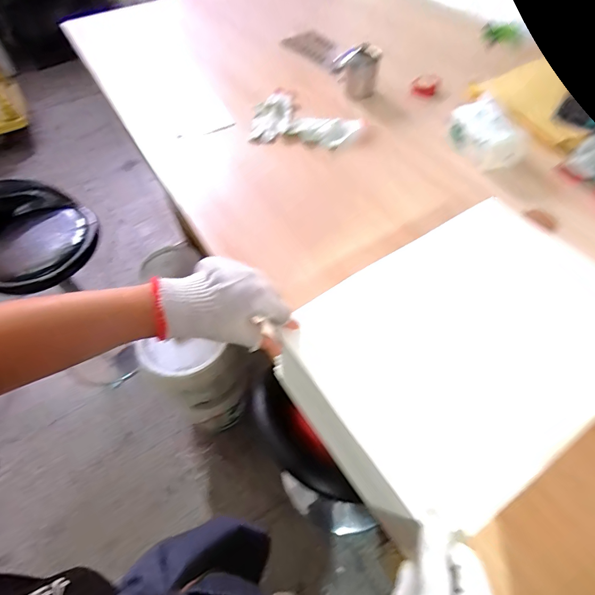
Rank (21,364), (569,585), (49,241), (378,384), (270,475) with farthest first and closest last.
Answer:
(270,475)
(49,241)
(569,585)
(378,384)
(21,364)

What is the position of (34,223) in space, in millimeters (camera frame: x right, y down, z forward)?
(-792, -222, 1182)

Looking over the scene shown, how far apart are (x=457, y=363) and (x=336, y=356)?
0.14 metres

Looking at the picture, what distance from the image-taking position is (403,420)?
16.55 inches

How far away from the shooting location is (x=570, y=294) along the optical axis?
1.587 ft

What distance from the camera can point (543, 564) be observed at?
54.6 cm

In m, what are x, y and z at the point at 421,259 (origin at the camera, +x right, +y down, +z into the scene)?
(0.161, -0.049, 0.508)

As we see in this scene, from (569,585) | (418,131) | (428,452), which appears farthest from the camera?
(418,131)

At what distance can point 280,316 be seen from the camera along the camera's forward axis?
0.41 metres

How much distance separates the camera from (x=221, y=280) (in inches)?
15.20

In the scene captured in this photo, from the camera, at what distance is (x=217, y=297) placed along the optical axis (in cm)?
37.9

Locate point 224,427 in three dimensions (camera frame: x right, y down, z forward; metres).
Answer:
(-0.250, 0.442, 1.336)

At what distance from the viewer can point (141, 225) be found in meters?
1.98

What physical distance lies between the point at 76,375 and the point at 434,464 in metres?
1.45

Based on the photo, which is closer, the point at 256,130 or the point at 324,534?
the point at 256,130

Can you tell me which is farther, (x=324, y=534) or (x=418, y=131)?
(x=324, y=534)

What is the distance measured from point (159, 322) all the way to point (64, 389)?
1.35m

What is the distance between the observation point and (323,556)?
3.768 ft

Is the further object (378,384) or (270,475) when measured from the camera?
(270,475)

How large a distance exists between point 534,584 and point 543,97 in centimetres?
97.7

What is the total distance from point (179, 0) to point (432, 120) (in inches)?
49.46

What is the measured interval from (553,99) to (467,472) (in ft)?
3.06

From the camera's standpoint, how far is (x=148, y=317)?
36.5 cm
